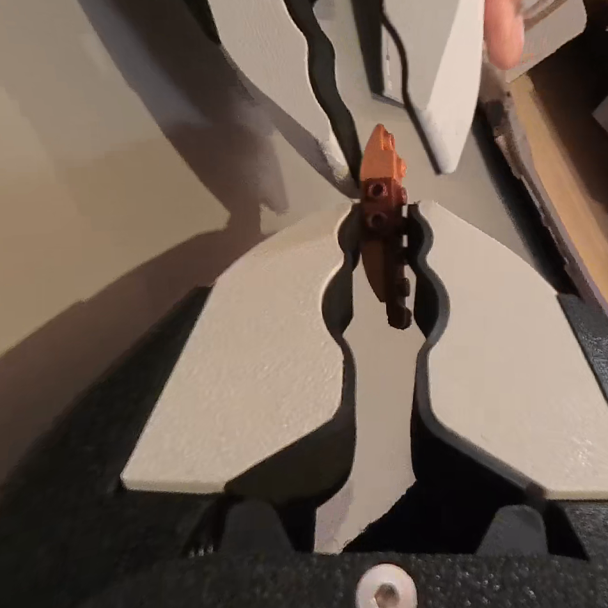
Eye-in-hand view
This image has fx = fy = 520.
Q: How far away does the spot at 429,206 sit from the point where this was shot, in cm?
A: I'd estimate 11.7 cm.
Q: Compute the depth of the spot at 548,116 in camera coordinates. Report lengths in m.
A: Somewhere near 0.347 m.
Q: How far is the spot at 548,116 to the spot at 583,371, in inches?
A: Around 13.5 in.
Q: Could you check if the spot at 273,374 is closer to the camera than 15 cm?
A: Yes.
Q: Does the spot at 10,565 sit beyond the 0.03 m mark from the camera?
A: Yes.
